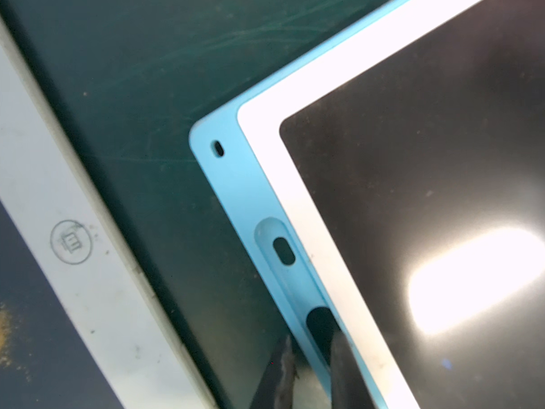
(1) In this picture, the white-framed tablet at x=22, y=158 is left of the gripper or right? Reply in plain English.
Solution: My answer: left.
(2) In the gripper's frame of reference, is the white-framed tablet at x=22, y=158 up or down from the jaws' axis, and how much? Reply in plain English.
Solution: Move 5.0cm up.
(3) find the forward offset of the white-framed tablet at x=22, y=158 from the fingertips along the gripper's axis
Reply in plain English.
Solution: That'd be 2.1cm.
